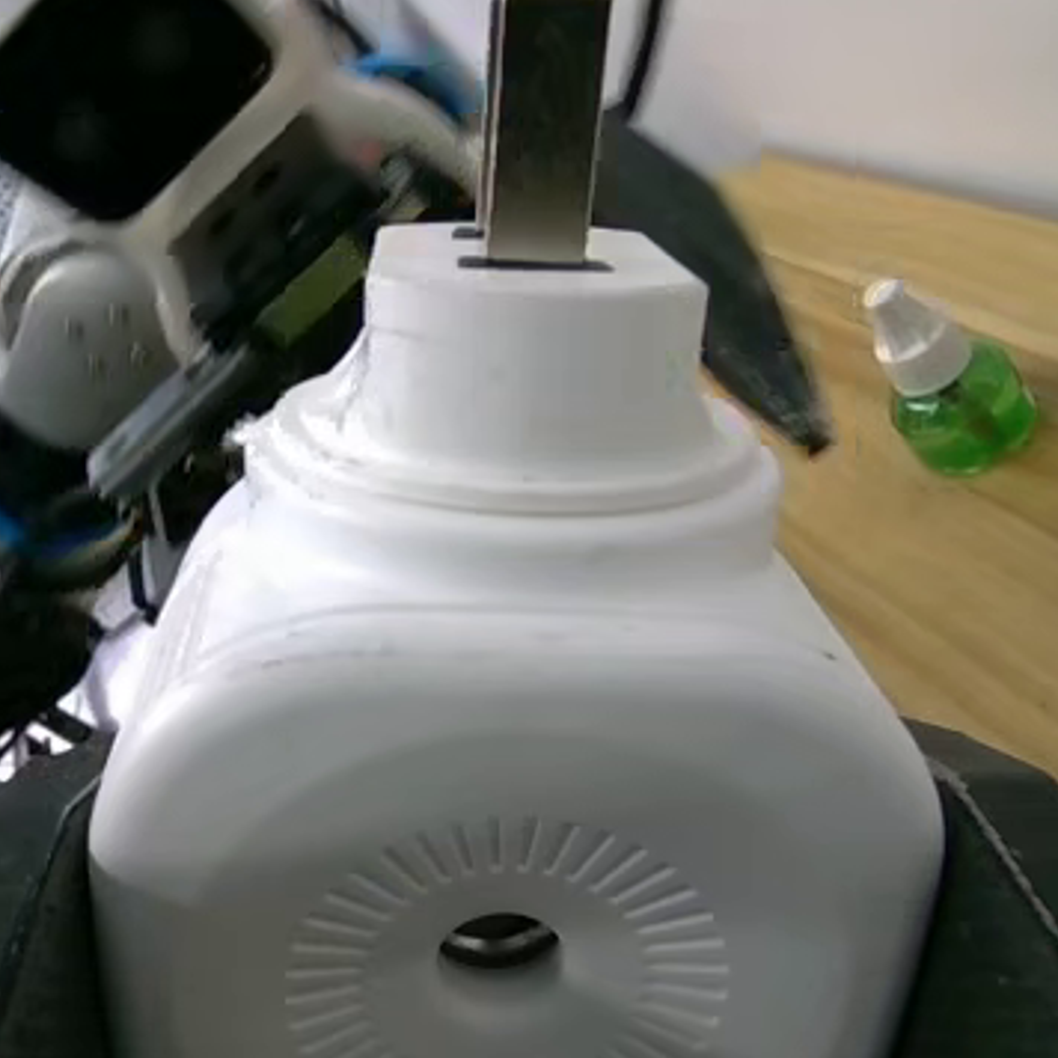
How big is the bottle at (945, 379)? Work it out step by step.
Actual span ~ 8.2 cm
Opposite edges: (888, 279), (994, 465)
Apparent span = sqrt((994 - 888)**2 + (465 - 279)**2) = 214 px
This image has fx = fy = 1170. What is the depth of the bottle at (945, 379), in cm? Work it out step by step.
Distance from the camera = focal length * actual span / apparent span = 1170 * 8.2 / 214 = 44.8 cm
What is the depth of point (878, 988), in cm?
7.8
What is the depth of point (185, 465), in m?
0.212
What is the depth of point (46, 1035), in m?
0.069
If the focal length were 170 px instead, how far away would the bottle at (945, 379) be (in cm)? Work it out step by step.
Distance from the camera = focal length * actual span / apparent span = 170 * 8.2 / 214 = 6.5 cm
